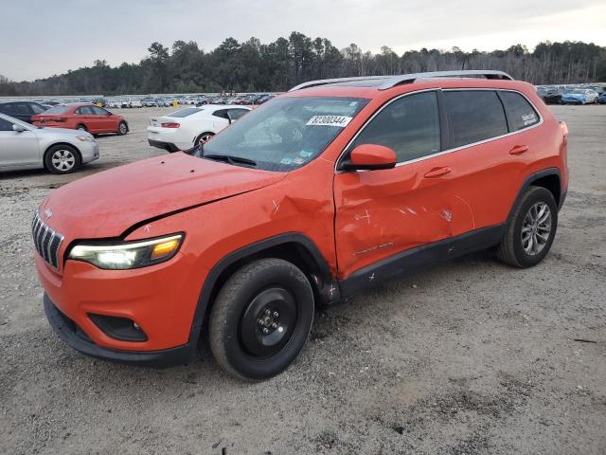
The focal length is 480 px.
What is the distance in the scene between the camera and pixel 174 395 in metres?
2.87

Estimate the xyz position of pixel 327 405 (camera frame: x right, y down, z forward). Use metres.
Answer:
(0.14, 1.01, 2.74)

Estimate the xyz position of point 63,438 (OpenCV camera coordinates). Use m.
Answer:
(-1.26, 1.11, 2.54)

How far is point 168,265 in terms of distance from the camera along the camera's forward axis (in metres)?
2.43

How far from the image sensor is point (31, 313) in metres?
3.90

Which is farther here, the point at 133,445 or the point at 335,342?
the point at 335,342

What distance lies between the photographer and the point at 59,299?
269 centimetres

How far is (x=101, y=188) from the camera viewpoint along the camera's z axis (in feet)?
9.76

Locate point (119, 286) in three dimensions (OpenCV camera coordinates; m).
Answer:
(-0.91, 0.30, 2.40)

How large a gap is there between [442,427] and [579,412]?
0.78 m

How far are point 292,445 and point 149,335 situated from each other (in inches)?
36.5

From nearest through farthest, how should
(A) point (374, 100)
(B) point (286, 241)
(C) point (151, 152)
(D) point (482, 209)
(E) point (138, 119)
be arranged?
1. (B) point (286, 241)
2. (A) point (374, 100)
3. (D) point (482, 209)
4. (C) point (151, 152)
5. (E) point (138, 119)

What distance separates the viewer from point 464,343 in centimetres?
334

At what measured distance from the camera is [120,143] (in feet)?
56.5

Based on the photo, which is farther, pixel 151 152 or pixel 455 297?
pixel 151 152

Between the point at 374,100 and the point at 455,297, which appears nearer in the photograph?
the point at 374,100

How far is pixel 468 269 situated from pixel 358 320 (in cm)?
156

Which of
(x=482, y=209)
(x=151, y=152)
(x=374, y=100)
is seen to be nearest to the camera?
(x=374, y=100)

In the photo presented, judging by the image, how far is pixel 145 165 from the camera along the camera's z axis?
350cm

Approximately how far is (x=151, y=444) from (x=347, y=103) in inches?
97.2

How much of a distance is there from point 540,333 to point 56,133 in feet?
32.8

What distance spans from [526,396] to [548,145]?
2618 mm

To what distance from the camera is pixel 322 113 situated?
11.4 ft
